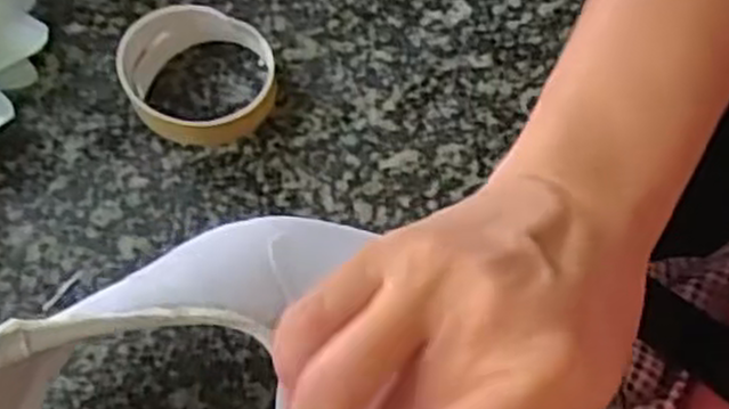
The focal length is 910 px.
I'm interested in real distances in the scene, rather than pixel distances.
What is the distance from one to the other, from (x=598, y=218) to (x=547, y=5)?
13.7 cm

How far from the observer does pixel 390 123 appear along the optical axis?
0.327 metres

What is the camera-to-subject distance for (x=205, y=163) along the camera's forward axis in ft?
1.058

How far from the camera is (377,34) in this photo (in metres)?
0.351

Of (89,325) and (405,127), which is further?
(405,127)

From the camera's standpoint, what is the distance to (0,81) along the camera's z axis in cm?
34.1

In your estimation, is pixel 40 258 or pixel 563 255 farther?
pixel 40 258

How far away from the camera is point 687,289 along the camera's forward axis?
37.9cm

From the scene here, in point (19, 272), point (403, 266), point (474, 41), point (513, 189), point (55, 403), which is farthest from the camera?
point (474, 41)

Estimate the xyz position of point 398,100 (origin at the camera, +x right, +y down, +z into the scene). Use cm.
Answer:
(1.2, -3.8, 33.2)

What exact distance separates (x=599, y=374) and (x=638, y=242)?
0.046 meters

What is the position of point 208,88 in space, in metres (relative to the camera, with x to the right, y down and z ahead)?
(-0.059, -0.044, 0.342)

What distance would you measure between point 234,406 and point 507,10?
183 millimetres

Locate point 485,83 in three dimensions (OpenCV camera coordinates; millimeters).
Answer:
(44, -44, 334)

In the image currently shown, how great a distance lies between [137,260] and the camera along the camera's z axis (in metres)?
0.303

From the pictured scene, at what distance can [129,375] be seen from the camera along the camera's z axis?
0.914 feet

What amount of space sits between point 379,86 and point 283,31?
0.048 meters

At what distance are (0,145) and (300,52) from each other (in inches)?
4.58

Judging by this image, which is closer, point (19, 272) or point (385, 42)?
point (19, 272)

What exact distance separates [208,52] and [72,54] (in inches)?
2.14

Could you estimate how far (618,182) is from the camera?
9.78 inches

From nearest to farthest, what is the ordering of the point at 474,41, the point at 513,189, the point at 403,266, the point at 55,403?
1. the point at 403,266
2. the point at 513,189
3. the point at 55,403
4. the point at 474,41

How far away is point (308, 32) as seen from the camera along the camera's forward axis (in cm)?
35.5
